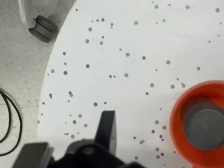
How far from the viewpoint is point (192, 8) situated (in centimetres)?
21.8

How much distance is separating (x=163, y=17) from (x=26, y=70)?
72.2 centimetres

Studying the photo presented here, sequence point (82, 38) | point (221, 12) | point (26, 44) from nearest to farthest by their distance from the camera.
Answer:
point (221, 12) → point (82, 38) → point (26, 44)

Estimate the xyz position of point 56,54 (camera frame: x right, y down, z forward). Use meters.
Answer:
(-0.045, -0.025, 0.244)

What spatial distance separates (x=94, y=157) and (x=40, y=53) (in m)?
0.798

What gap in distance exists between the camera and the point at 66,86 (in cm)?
24.3

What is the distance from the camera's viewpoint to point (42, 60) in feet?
2.856

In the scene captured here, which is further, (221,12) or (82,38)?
(82,38)

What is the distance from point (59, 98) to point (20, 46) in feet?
2.261

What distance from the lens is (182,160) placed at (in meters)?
0.225

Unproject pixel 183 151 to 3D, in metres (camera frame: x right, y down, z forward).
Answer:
(0.046, 0.043, 0.182)

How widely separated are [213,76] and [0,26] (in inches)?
31.78

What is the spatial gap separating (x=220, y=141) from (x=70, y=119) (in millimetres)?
127

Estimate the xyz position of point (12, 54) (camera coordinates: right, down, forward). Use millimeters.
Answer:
(-290, -86, 892)

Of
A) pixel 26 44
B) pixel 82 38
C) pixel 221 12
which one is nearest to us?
pixel 221 12

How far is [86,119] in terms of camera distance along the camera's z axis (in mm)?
241

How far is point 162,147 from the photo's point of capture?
0.228 metres

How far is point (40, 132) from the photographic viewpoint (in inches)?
9.83

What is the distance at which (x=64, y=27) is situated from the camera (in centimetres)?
24.1

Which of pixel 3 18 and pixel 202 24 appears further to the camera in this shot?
pixel 3 18

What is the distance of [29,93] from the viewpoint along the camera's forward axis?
0.885 m

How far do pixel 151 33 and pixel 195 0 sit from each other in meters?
0.042

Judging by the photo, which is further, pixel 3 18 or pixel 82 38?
pixel 3 18
